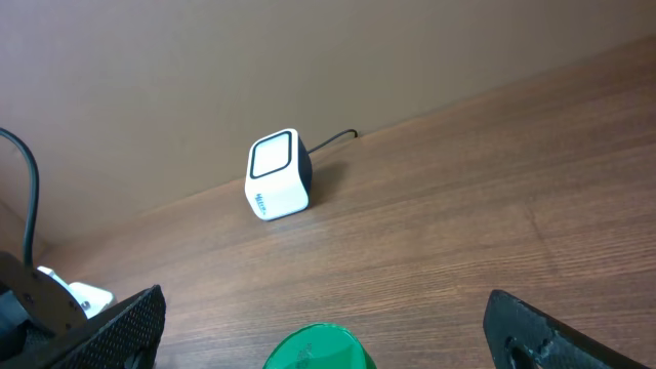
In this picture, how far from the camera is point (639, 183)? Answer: Around 0.282 meters.
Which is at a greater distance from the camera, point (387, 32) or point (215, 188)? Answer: Point (215, 188).
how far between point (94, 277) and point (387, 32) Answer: Around 0.676 meters.
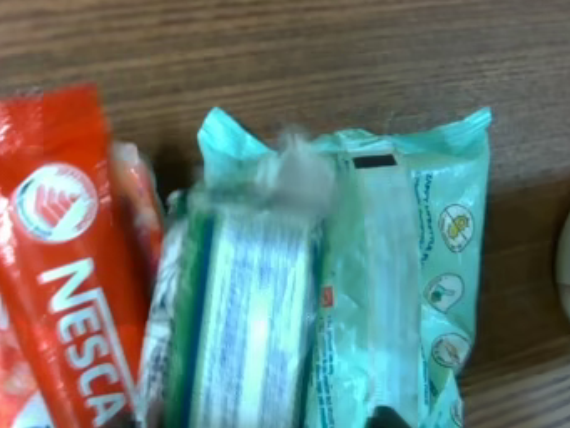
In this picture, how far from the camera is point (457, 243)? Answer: Around 0.149 meters.
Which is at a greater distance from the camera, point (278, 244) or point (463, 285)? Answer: Point (463, 285).
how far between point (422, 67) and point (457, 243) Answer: Around 0.061 meters.
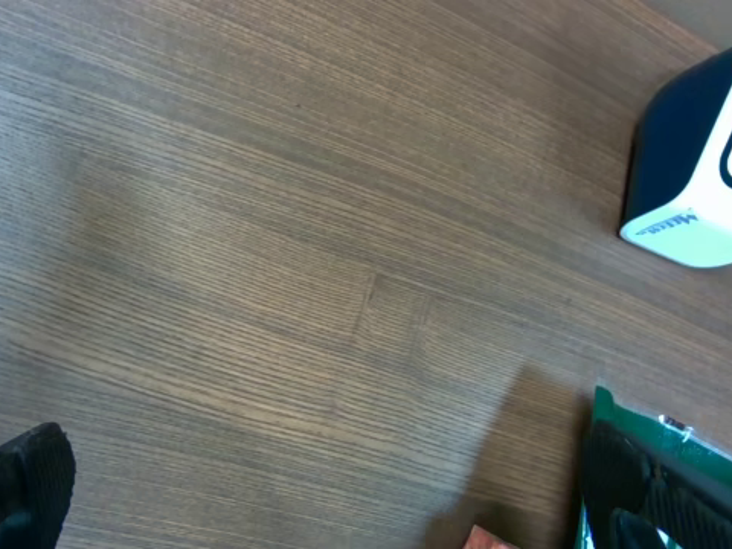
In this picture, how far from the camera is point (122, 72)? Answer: Around 0.248 meters.
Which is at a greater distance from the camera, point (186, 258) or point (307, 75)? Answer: Point (307, 75).
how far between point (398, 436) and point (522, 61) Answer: Around 0.260 meters.
